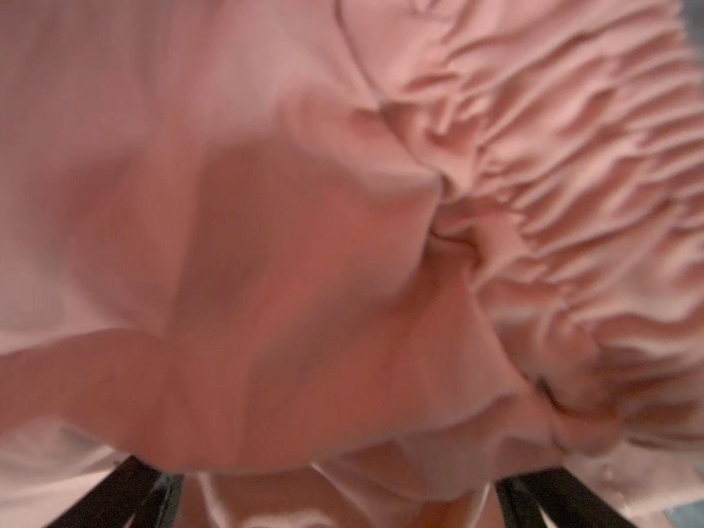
the surface at (x=149, y=448) camera distance (centimeters) ... 7.5
depth reading for the surface at (x=588, y=482) (centimeters) ... 9.4
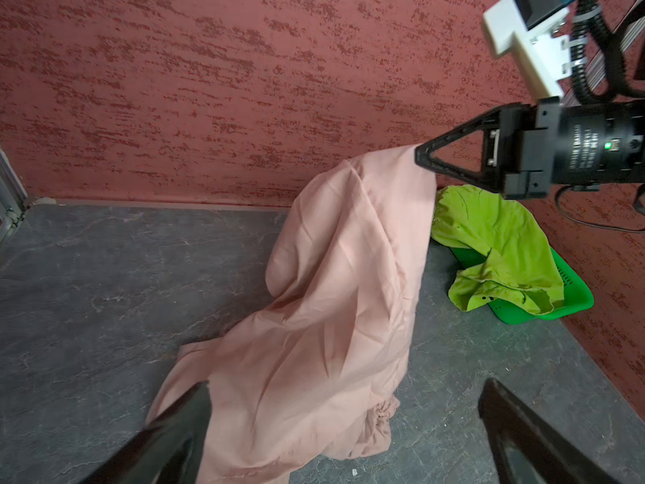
the surface at (x=107, y=349) camera distance (centimeters) ... 40.3
depth reading for the surface at (x=188, y=239) (centimeters) ... 55.7
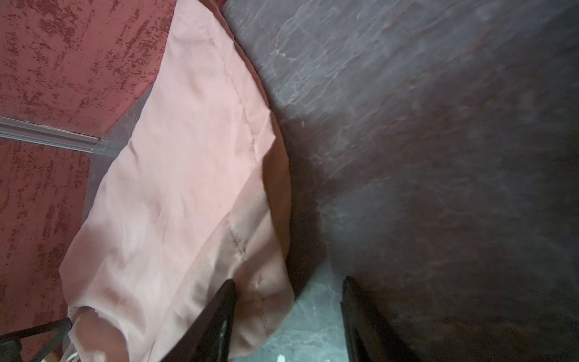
the surface at (x=90, y=290) camera distance (centimeters) ... 30.3
depth reading for the surface at (x=403, y=333) (centimeters) ... 8.3
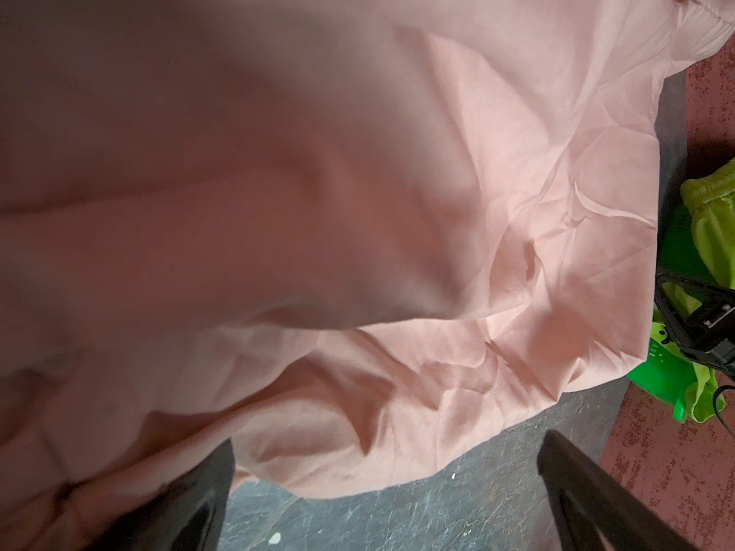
the surface at (x=473, y=43) camera distance (centimeters) ... 10.8
depth reading for the surface at (x=605, y=292) (centimeters) ... 22.8
